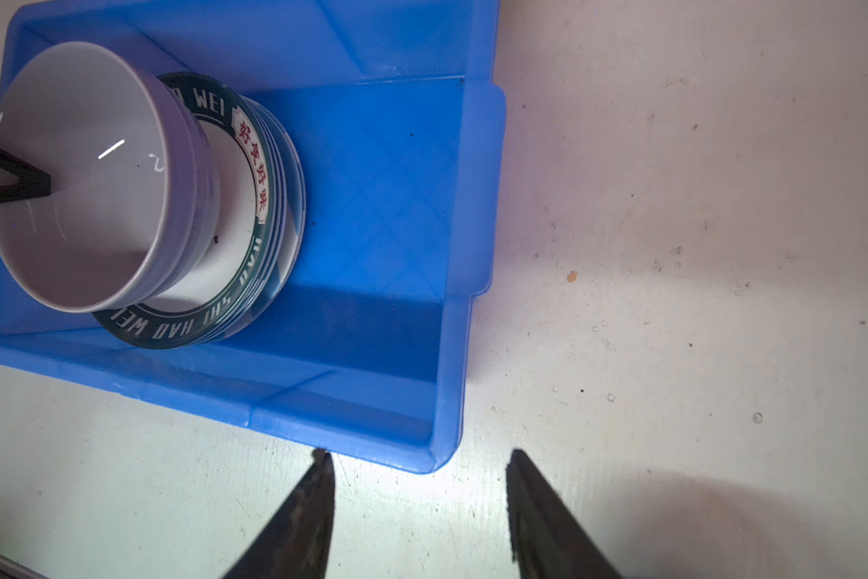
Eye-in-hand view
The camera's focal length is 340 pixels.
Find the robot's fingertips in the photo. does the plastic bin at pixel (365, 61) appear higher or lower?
higher

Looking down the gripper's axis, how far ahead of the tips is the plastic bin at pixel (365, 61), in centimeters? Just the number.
22.8

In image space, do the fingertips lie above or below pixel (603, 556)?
above

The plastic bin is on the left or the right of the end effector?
left

